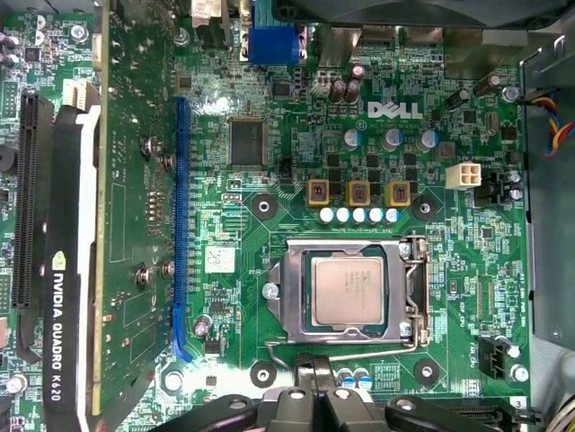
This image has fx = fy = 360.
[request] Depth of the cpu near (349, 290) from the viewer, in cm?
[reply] 15.8cm
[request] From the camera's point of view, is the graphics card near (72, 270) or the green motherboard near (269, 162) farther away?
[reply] the green motherboard
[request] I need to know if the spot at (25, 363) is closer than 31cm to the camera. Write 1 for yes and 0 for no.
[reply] 1
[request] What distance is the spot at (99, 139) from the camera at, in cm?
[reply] 9.2cm
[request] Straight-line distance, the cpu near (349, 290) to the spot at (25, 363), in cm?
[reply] 14.4cm
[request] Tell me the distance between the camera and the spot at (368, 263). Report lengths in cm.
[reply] 15.8cm
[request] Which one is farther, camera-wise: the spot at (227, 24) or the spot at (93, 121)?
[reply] the spot at (227, 24)
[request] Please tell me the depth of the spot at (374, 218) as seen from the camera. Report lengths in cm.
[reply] 15.7cm
